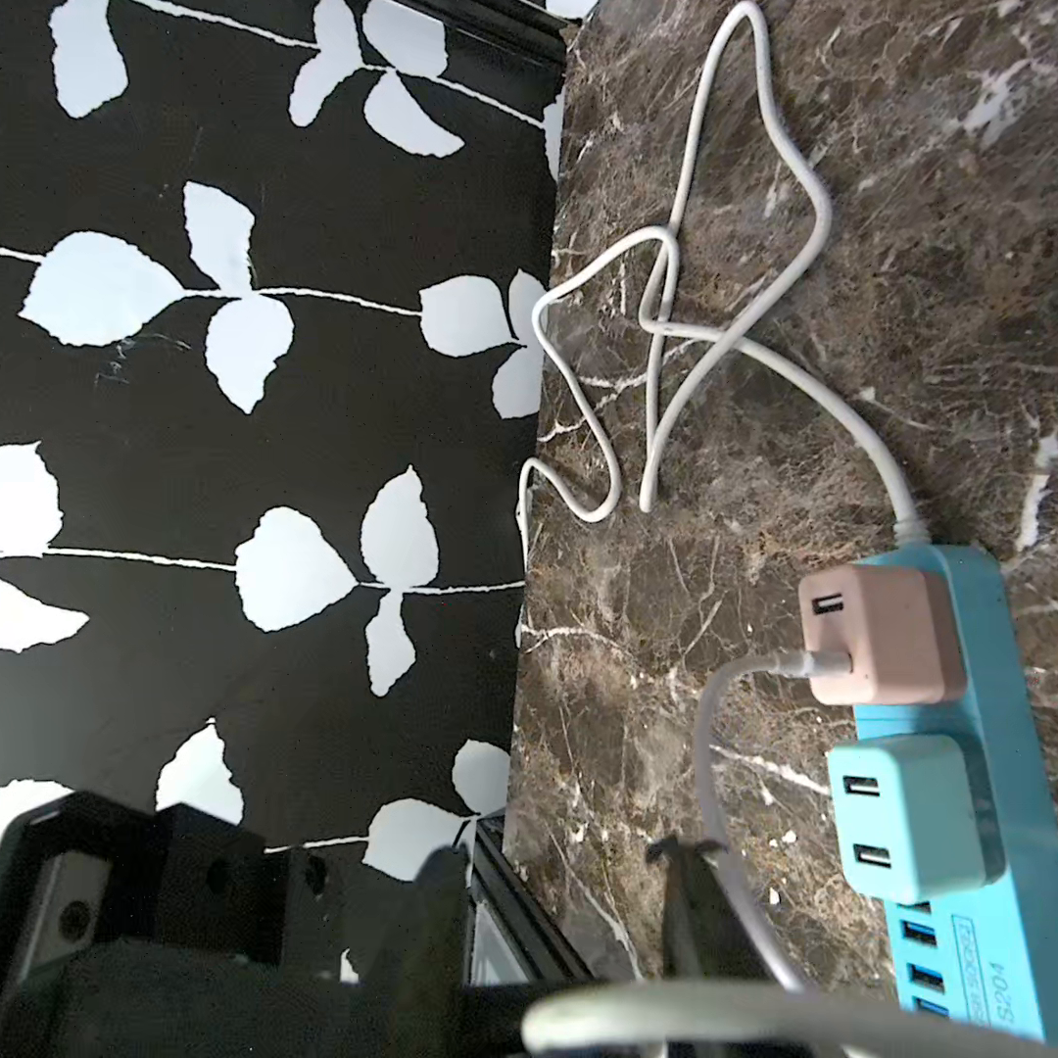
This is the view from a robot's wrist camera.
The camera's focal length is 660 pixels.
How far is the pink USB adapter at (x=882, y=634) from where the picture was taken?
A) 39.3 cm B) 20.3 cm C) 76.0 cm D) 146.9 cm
B
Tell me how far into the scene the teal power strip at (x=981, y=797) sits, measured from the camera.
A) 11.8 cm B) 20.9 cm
B
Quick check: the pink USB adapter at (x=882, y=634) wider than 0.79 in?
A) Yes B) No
A
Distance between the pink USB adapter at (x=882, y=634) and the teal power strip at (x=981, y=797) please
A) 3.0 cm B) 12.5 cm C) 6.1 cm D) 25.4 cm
C
